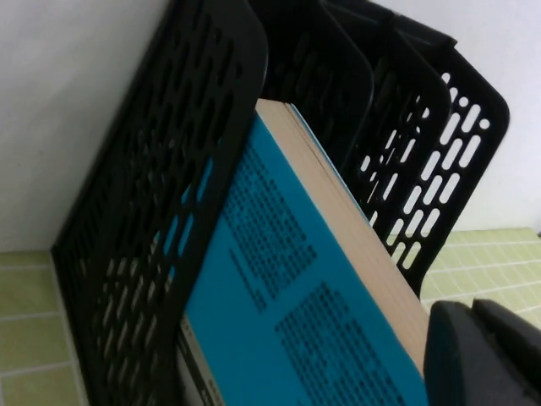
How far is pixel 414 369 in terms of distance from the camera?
197mm

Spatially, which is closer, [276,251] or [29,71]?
[276,251]

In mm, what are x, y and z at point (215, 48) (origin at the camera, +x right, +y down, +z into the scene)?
(-30, -87, 280)

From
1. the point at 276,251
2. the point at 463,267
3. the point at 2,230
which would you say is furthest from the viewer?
the point at 463,267

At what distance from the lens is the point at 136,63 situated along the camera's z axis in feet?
1.141

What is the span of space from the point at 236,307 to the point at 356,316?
0.251ft

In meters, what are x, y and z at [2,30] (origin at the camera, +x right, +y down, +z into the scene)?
(-0.155, -0.102, 0.297)

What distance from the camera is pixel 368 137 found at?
17.47 inches

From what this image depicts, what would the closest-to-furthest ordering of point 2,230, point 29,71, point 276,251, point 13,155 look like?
point 276,251 → point 29,71 → point 13,155 → point 2,230

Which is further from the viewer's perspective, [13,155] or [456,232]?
[456,232]

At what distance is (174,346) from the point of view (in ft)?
1.008

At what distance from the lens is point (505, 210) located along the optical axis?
905 millimetres

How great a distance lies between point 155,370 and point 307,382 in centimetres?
11.9

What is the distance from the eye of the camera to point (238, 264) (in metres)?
0.267

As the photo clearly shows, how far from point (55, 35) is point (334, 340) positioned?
0.243 meters

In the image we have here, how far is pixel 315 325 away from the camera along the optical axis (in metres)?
0.231

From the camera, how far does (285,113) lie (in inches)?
10.65

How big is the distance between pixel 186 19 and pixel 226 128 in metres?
0.083

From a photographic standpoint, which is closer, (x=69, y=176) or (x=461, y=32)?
(x=69, y=176)

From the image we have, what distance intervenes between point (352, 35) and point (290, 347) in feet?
0.797

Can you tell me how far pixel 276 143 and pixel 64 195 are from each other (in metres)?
0.240

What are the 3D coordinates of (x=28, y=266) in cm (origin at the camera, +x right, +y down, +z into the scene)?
(-20.6, 4.9, 43.8)

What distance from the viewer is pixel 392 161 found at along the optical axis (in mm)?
439
